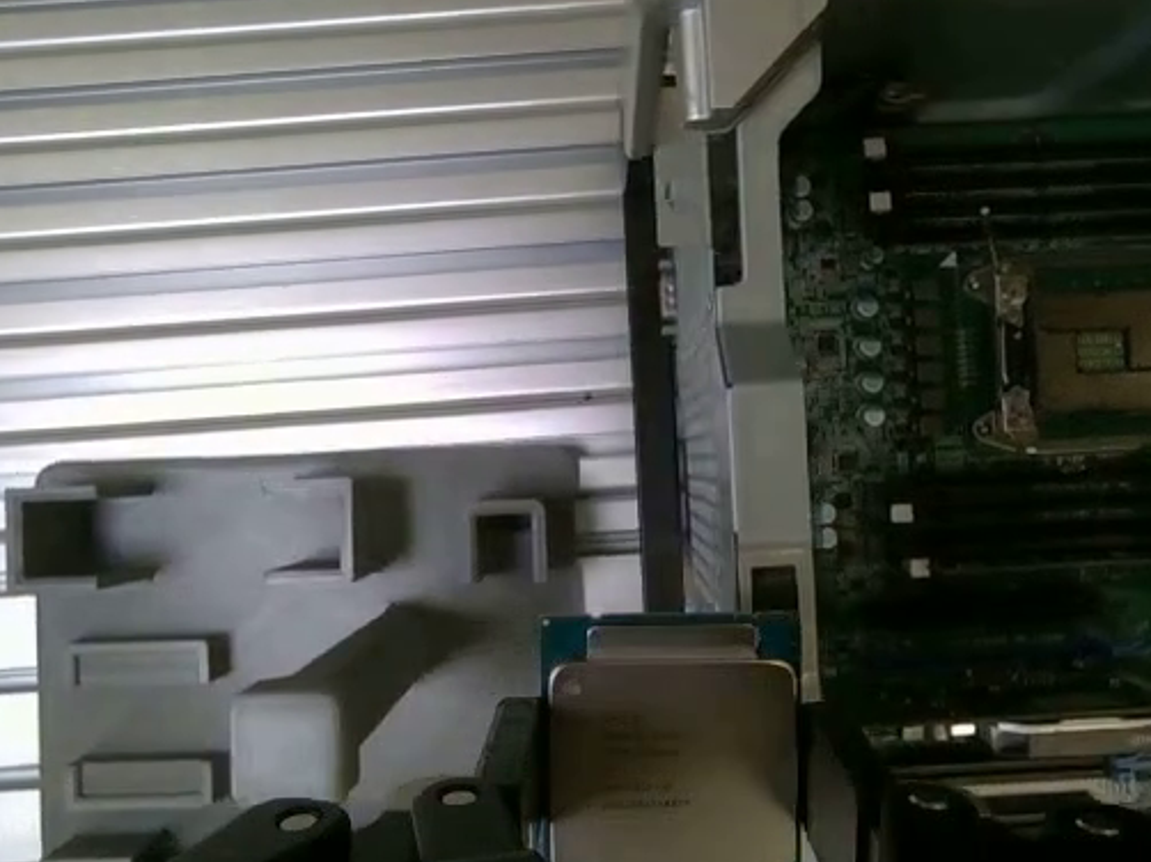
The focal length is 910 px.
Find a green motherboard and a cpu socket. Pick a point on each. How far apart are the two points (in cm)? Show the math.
Green motherboard: pixel (1067, 324), depth ≈ 34.6 cm
Cpu socket: pixel (1117, 363), depth ≈ 34.6 cm
Offset in the image plane ≈ 2.5 cm
Depth offset = 34.6 - 34.6 = 0.0 cm
Straight-line distance = sqrt(offset in the image plane^2 + depth offset^2) = sqrt(2.5^2 + 0.0^2) = 2.5 cm
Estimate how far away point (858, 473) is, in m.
0.35
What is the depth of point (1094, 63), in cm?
31.0
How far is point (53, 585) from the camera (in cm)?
31.6
